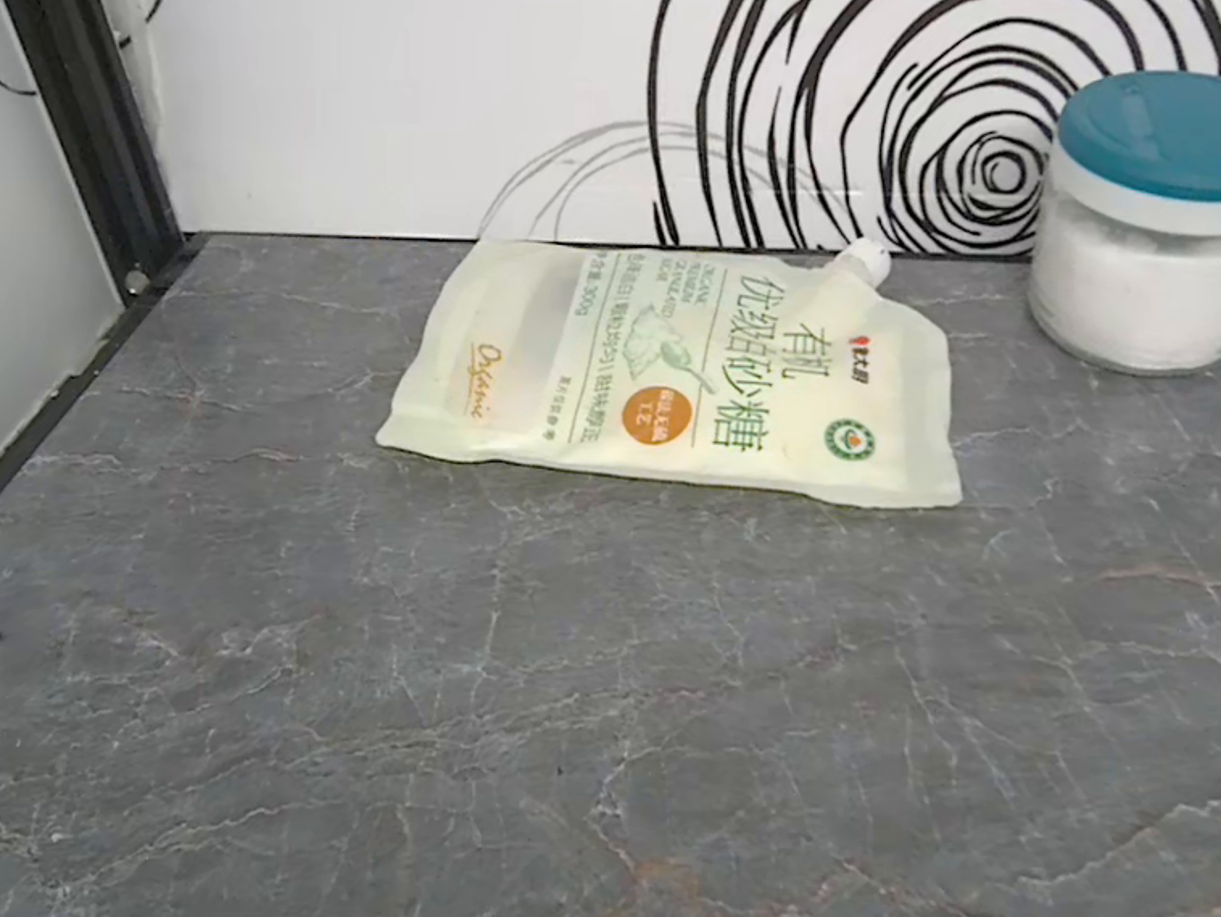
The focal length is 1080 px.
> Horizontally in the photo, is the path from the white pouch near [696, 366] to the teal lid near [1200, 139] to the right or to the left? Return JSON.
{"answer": "right"}
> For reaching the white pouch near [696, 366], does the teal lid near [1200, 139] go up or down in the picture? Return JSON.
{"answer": "down"}
